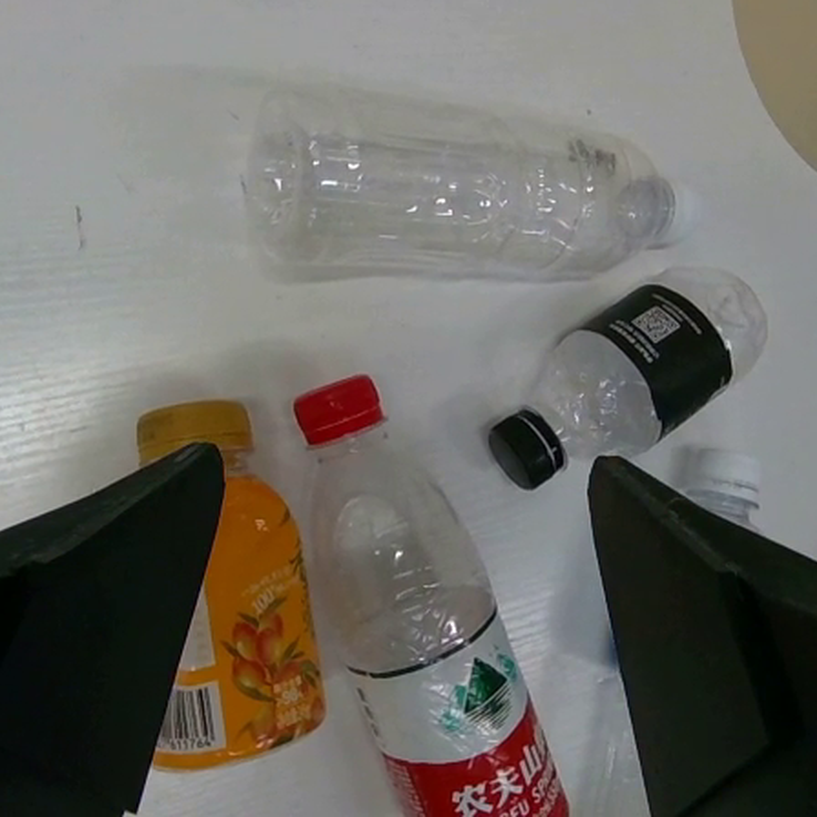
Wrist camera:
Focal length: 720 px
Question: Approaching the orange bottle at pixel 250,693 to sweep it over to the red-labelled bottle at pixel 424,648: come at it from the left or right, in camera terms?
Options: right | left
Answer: left

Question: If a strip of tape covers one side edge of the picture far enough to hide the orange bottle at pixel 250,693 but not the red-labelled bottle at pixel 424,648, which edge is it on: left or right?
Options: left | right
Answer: left

